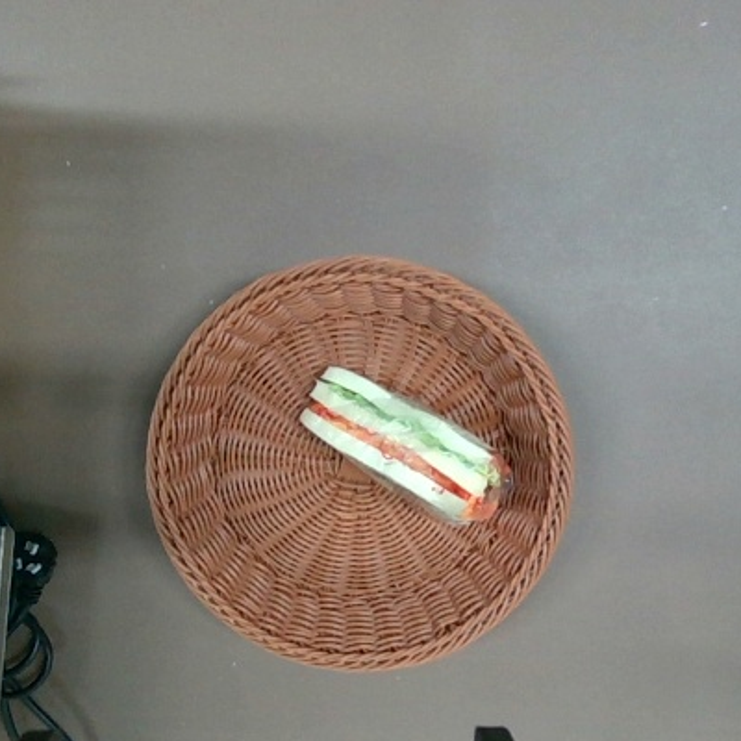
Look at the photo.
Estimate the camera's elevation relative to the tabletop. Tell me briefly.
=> The lens's height over the tabletop is 53.1 cm.
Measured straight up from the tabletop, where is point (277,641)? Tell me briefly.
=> Measured up from the tabletop, point (277,641) is at 5.5 cm.
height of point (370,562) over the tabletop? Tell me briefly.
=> Measured up from the tabletop, point (370,562) is at 1.6 cm.
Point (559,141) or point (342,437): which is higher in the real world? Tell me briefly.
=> Of point (559,141) and point (342,437), point (342,437) is higher.
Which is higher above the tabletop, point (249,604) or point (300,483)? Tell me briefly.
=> The one that's higher is point (249,604).
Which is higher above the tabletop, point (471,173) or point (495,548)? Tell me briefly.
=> Of point (471,173) and point (495,548), point (495,548) is higher.
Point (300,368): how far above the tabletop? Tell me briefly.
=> Point (300,368) is 1.7 cm above the tabletop.
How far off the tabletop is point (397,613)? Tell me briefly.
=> Point (397,613) is 2.7 cm above the tabletop.
